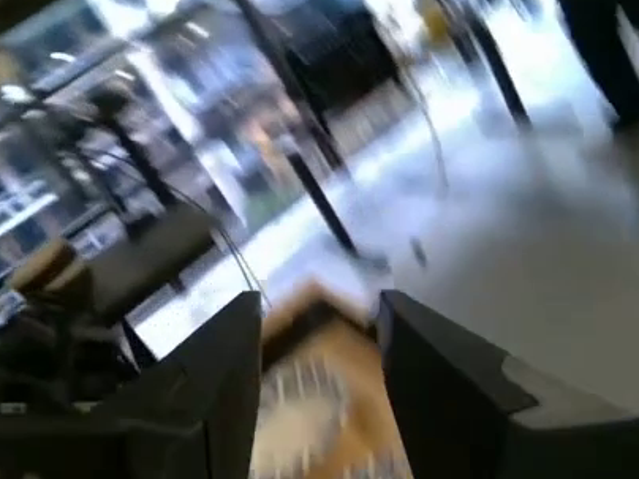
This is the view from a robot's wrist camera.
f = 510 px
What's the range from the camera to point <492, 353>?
Point <492, 353> sits about 0.078 m away.
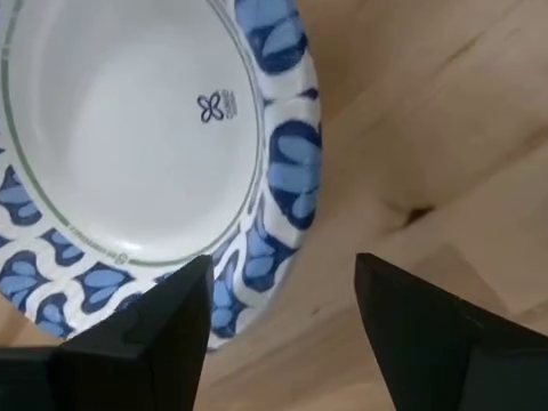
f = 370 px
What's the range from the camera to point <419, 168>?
Point <419, 168> sits about 0.131 m away.
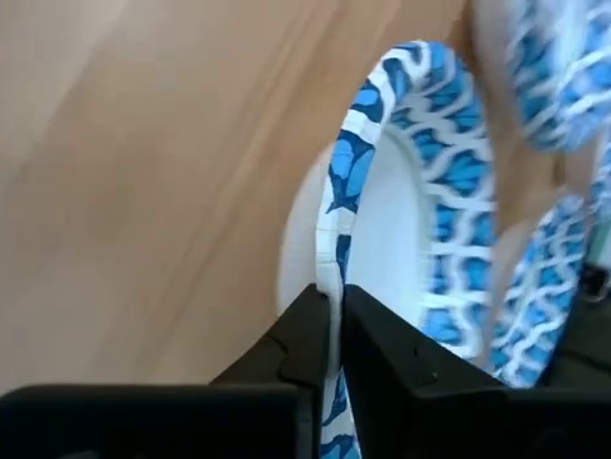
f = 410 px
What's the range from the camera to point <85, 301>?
Point <85, 301> sits about 0.124 m away.
